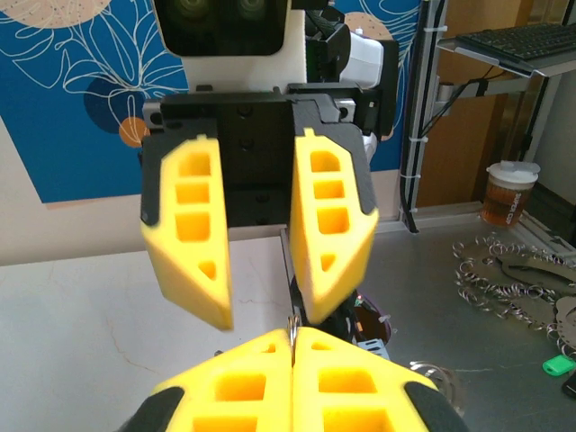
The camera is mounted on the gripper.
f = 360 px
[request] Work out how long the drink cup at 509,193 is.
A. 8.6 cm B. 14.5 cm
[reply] B.
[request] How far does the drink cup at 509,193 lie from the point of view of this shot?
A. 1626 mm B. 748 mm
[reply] B.
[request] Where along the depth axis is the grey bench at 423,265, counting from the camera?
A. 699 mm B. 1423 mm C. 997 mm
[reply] A.
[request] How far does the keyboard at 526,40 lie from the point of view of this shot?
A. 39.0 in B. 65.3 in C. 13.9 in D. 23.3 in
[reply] D.
